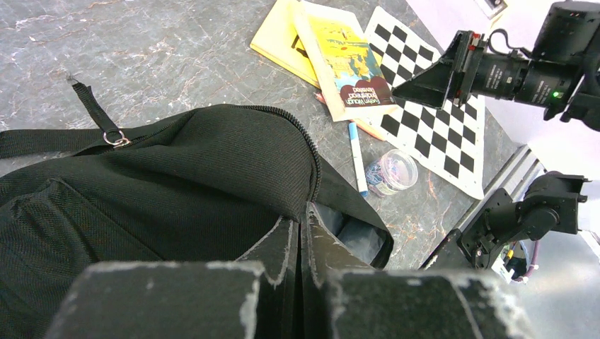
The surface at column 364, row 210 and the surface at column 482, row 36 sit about 0.274 meters from each other.
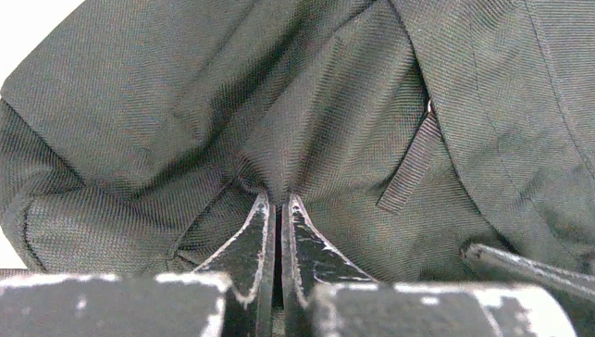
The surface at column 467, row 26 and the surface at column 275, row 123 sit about 0.080 meters from each other.
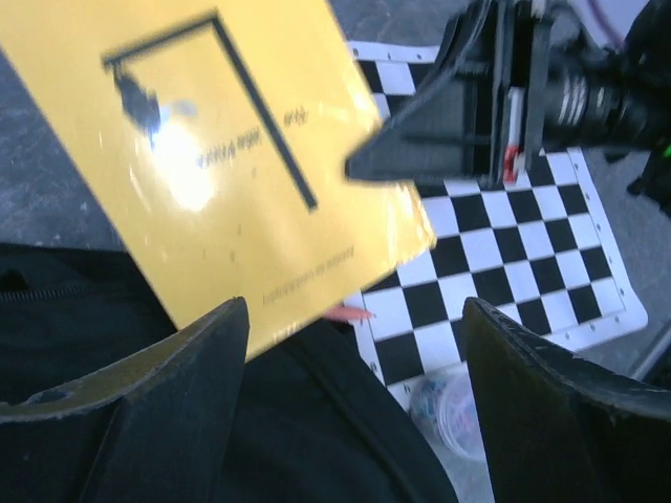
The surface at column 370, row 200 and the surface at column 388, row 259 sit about 0.035 meters from each other.
